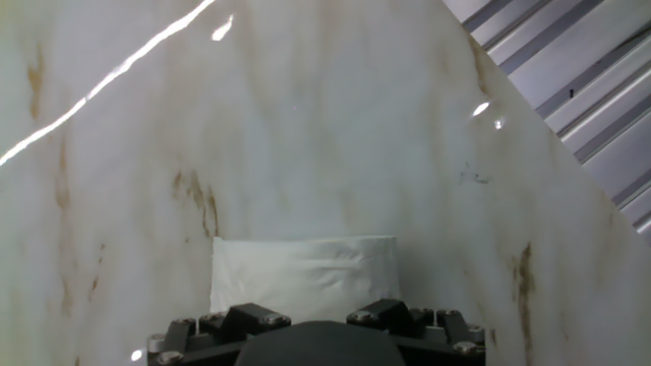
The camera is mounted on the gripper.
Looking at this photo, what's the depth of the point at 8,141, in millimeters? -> Around 341 millimeters.
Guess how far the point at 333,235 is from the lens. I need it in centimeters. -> About 32.3 centimeters.
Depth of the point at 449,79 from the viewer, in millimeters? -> That's 326 millimeters.
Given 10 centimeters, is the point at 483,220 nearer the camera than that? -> no
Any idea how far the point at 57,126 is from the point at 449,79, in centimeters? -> Around 28.7 centimeters, point to point.
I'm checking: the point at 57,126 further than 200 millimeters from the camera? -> yes
